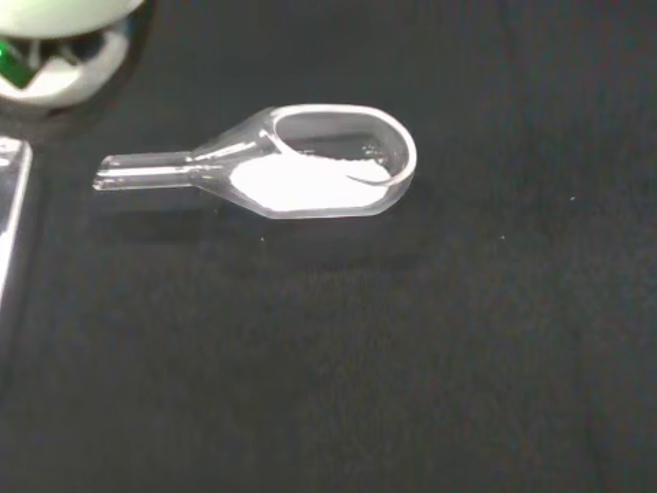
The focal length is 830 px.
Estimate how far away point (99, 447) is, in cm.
24.6
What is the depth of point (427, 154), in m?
0.28
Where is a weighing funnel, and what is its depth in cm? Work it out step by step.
Position in the image: (310, 163)
Opposite edges: (97, 168), (417, 158)
Apparent size = √((417 - 97)² + (168 - 158)²) = 320 px
Physical size ≈ 11.1 cm
Depth = focal length · physical size / apparent size = 830 · 11.1 / 320 = 28.8 cm
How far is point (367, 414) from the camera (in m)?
0.24
